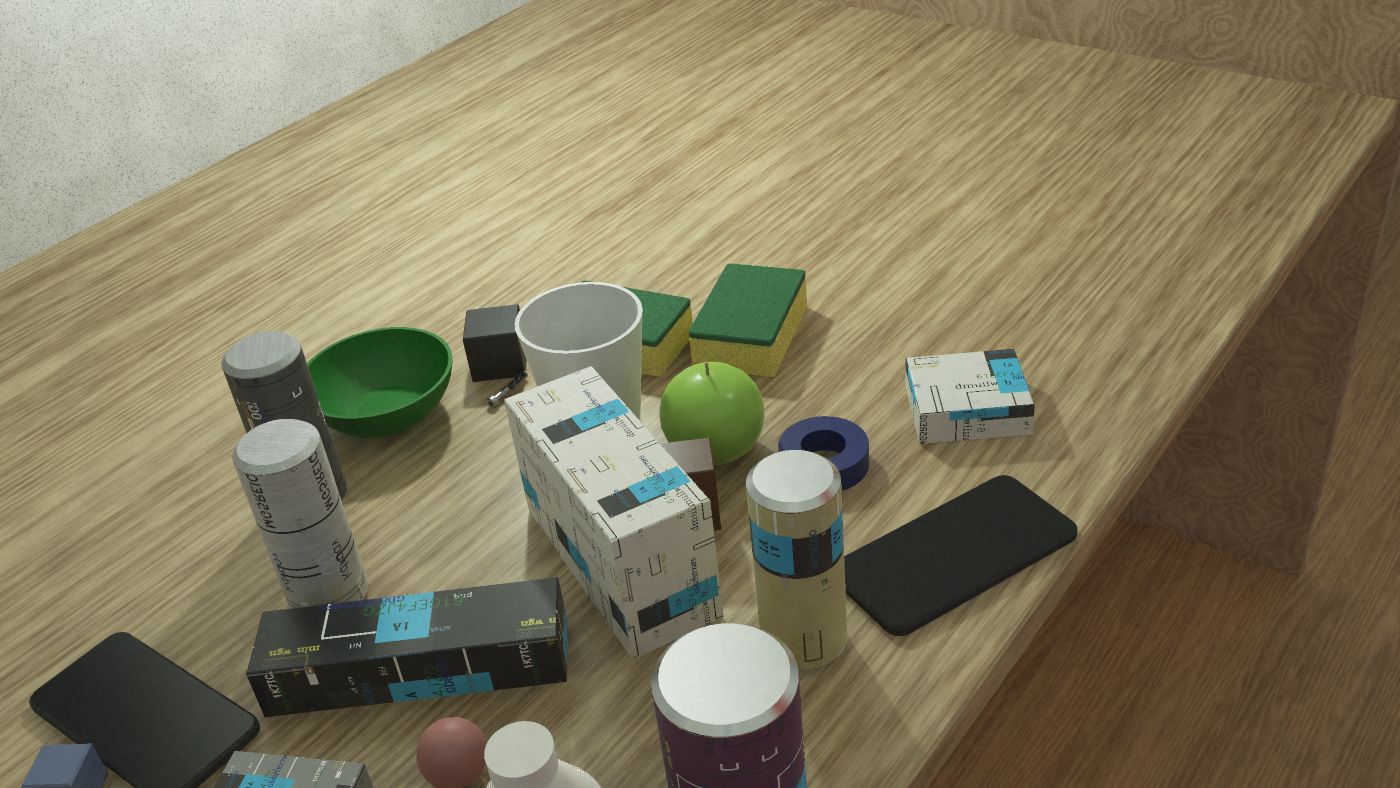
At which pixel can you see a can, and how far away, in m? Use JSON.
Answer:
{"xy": [799, 554], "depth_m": 0.751}

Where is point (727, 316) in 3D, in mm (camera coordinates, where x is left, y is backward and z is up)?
(-22, -1064, 61)

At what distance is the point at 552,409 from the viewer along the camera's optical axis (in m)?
0.880

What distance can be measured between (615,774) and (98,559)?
1.427ft

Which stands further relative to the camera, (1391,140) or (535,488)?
(1391,140)

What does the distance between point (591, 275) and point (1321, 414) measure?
90.3cm

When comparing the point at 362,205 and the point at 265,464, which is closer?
the point at 265,464

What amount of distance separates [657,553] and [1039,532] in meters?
0.259

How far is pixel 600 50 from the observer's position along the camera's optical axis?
1622 mm

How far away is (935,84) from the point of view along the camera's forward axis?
1.458 meters

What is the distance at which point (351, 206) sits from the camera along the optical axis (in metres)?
1.355

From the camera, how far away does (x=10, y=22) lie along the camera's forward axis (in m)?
1.249

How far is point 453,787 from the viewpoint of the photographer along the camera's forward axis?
75.0 cm

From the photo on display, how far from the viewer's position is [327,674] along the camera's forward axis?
2.635ft

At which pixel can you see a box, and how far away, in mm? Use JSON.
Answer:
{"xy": [968, 396], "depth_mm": 967}

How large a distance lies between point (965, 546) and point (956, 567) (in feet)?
0.067

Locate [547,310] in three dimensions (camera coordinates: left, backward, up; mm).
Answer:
(113, -996, 62)

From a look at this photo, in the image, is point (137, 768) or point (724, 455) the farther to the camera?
point (724, 455)

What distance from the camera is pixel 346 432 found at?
39.84 inches
